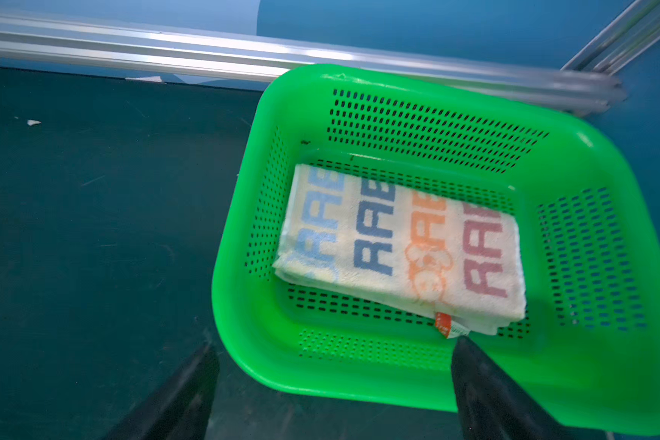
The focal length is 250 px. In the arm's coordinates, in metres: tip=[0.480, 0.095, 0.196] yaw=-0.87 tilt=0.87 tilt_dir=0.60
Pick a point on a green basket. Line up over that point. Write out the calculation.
Green basket: at (594, 352)
Where the gripper would land: (302, 336)
Error right in the picture ≈ 0.269 m
Error up in the picture ≈ -0.015 m
Picture right, in the arm's axes = (cos(yaw), sin(yaw)) = (cos(-0.87), sin(-0.87)) = (0.645, -0.764)
Picture up, in the arm's axes = (-sin(yaw), cos(yaw)) = (0.764, 0.645)
Move = error right * picture right + error up * picture up = 0.269 * (0.645, -0.764) + (-0.015) * (0.764, 0.645) = (0.162, -0.215) m
Target = tip + move = (0.480, 0.095) + (0.162, -0.215) = (0.642, -0.120) m
Distance to move = sqrt(0.162^2 + (-0.215)^2) = 0.269 m
Lined up before the move (within 0.02 m)? 0.269 >= 0.02, so no
